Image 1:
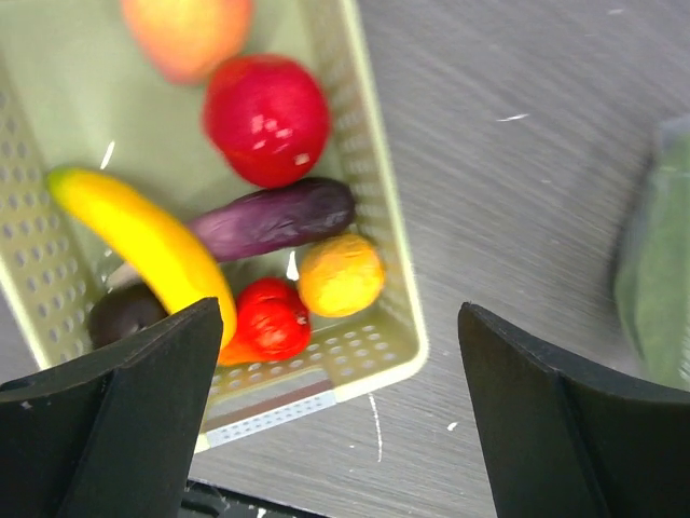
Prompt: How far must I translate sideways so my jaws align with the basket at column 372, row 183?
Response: 1.8 centimeters to the right

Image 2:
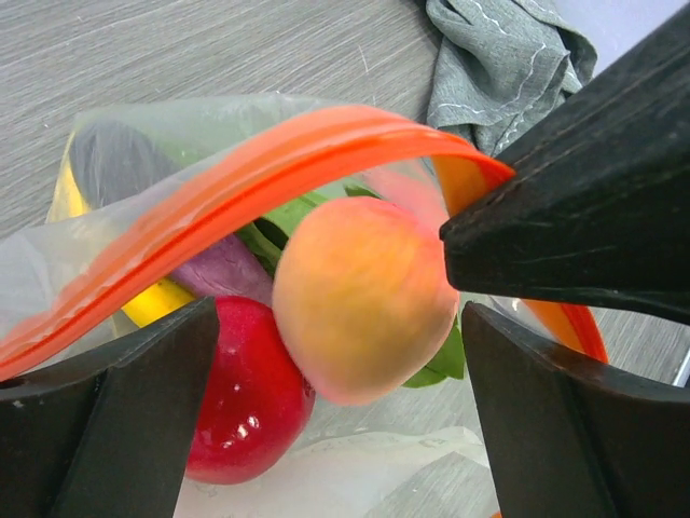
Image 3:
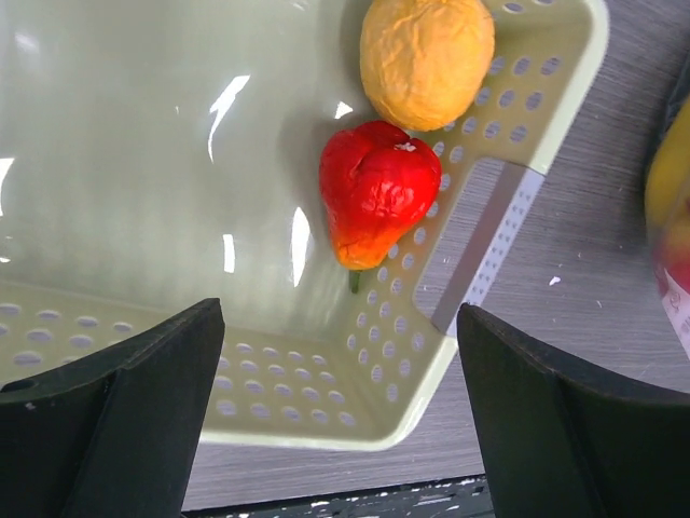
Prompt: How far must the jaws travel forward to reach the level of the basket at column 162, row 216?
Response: 6.4 centimeters

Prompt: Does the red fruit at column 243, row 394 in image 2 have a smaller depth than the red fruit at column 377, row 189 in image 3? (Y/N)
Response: Y

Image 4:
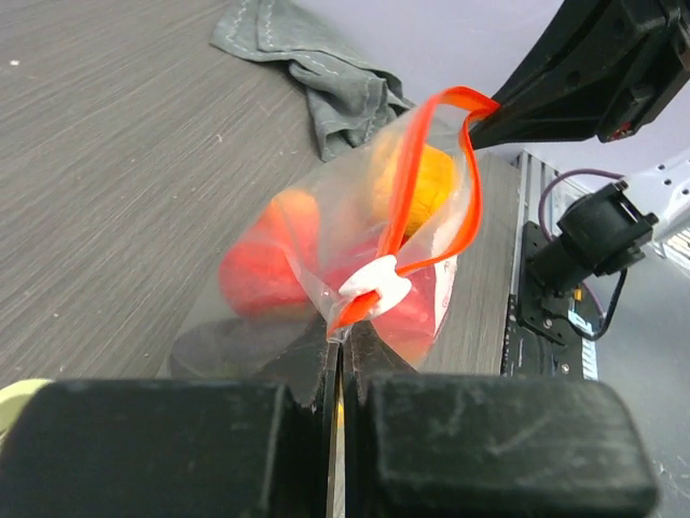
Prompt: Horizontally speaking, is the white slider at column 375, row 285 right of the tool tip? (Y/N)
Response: Y

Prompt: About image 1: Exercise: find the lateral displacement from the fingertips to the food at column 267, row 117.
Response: 4.0 centimeters to the left

